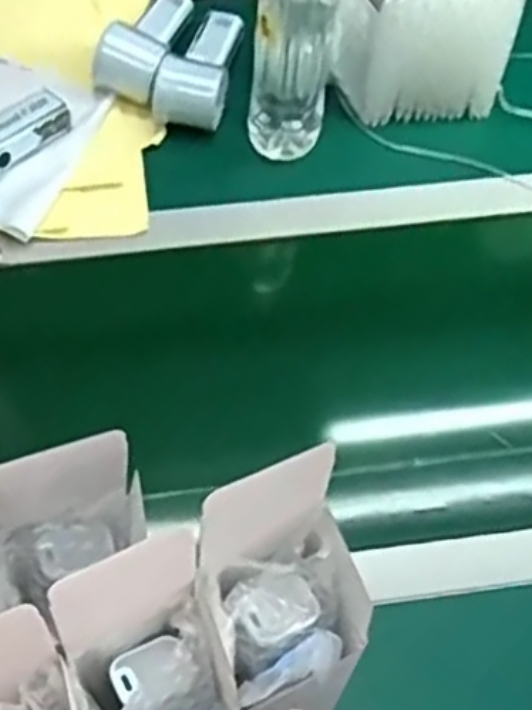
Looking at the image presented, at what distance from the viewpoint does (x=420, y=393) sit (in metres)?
1.082

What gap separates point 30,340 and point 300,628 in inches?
25.09

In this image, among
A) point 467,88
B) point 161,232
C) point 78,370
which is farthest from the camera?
point 78,370

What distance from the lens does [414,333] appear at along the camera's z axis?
1.004 meters

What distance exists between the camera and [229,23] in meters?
0.934

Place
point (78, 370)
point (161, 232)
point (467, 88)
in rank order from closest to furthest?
point (161, 232)
point (467, 88)
point (78, 370)

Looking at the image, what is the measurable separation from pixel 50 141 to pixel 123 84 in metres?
0.093

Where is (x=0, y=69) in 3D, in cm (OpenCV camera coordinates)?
(-25.2, -26.5, 88.4)

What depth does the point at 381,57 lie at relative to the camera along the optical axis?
87.1 cm

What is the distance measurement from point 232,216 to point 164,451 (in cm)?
36.8

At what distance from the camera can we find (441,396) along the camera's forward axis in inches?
43.14

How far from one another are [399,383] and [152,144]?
1.301ft

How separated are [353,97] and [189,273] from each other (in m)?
0.238

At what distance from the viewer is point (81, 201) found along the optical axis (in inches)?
31.92

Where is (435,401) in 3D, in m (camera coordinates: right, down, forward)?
(0.201, 0.060, 1.100)

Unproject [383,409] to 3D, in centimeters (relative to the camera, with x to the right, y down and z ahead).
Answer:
(13.9, 6.8, 109.5)

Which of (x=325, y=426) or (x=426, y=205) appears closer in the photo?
(x=426, y=205)

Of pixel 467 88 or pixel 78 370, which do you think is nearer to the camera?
pixel 467 88

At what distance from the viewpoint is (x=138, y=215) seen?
2.655 feet

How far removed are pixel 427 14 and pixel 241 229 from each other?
0.770ft

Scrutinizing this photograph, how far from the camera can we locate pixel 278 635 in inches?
17.08

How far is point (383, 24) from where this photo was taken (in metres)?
0.849
